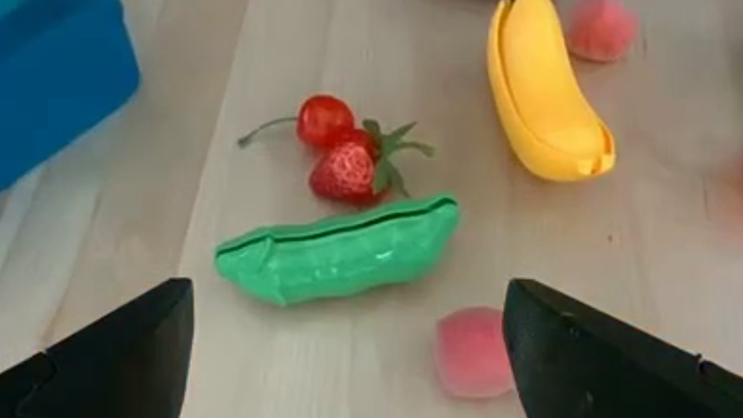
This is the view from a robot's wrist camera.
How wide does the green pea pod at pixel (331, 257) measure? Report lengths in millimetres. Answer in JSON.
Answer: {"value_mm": 30}
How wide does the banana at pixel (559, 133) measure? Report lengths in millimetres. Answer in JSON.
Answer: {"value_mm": 31}
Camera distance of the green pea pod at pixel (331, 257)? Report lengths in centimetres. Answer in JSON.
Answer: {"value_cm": 22.5}
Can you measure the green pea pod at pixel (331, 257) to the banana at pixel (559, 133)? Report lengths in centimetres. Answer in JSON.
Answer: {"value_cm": 9.7}
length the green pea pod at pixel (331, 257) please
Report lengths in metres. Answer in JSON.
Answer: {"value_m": 0.085}
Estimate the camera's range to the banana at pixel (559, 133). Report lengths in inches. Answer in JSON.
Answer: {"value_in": 9.0}
